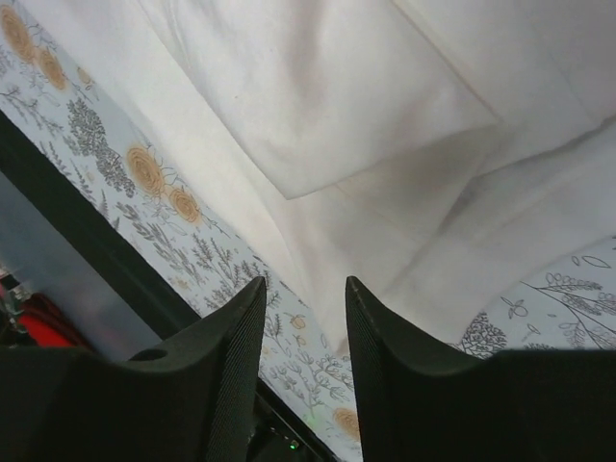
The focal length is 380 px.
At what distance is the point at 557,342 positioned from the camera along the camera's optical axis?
169mm

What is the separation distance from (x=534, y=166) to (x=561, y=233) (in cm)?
3.0

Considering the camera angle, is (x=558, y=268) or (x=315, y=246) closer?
(x=558, y=268)

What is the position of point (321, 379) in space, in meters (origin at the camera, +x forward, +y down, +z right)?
(0.298, 0.114, 0.011)

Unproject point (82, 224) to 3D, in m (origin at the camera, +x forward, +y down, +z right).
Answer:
(0.407, -0.012, -0.246)

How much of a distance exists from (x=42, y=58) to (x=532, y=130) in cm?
33.4

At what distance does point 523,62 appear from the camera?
12.5 cm

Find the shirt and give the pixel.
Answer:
[337, 96]

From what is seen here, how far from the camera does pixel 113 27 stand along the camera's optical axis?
0.687 ft

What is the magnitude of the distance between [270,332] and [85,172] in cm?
22.3

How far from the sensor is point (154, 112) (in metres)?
0.208

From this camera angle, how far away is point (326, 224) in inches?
7.90

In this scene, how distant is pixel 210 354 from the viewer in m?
0.074

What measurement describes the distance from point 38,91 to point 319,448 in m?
0.406

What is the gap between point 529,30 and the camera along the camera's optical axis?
120 millimetres

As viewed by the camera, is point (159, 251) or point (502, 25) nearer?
point (502, 25)

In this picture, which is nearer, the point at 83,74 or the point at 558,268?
the point at 558,268

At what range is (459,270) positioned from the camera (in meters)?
0.179
